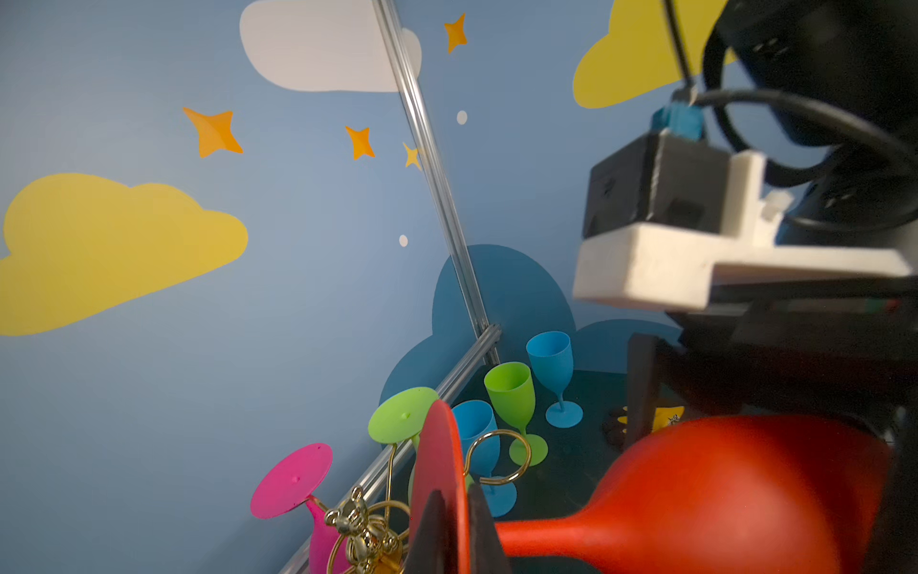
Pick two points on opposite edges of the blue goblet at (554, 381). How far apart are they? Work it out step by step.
Real span ~ 18.6 cm
Edges: (546, 332), (563, 427)
Apparent span = sqrt((563 - 546)**2 + (427 - 332)**2) = 97 px
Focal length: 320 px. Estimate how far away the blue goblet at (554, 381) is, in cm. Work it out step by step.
Depth = focal length * real span / apparent span = 320 * 18.6 / 97 = 61.4 cm
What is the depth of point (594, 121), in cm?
58.4
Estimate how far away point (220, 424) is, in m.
0.44
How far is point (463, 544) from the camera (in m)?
0.07
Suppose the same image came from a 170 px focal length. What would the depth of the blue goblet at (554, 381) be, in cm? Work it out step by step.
Depth = focal length * real span / apparent span = 170 * 18.6 / 97 = 32.6 cm
